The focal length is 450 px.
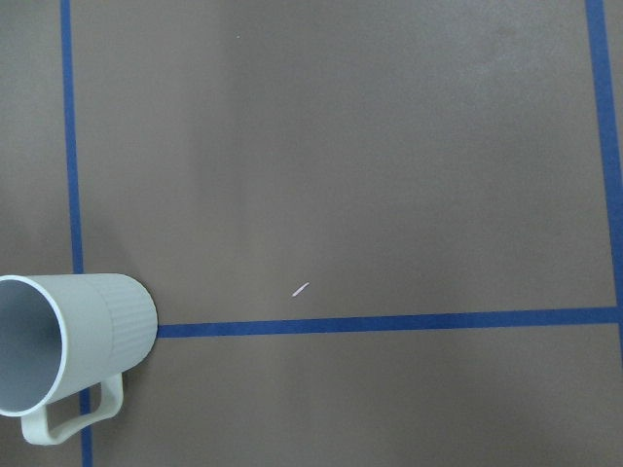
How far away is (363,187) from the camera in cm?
31.4

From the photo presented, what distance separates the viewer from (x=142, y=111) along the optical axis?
36.1cm

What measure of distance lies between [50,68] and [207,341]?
0.889 feet

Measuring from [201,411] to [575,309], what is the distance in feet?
0.88

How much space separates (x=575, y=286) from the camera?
0.28 m

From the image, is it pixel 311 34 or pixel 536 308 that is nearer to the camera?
pixel 536 308

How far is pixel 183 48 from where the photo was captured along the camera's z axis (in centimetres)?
35.4

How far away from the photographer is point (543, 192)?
0.28 metres

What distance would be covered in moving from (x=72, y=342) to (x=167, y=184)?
139 mm

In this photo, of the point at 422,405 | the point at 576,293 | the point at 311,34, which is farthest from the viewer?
the point at 311,34

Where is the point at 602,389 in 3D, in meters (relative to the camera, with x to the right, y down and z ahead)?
(0.176, 0.096, 0.273)

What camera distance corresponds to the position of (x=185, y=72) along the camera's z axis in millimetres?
352

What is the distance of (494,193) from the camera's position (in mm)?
293

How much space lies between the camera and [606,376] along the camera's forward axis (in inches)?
10.73

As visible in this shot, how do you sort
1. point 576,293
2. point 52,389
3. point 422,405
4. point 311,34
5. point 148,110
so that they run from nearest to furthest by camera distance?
point 52,389 → point 576,293 → point 422,405 → point 311,34 → point 148,110

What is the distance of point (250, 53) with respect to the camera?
1.113 ft

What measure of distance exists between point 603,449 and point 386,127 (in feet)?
0.80

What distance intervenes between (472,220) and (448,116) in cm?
7.2

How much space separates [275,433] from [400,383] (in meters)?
0.10

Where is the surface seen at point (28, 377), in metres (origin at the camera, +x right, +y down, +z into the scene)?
(-0.191, 0.098, 0.302)

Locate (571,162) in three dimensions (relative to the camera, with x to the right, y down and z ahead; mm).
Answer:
(162, -43, 282)

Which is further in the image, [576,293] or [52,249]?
[52,249]

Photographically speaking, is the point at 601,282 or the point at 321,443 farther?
the point at 321,443
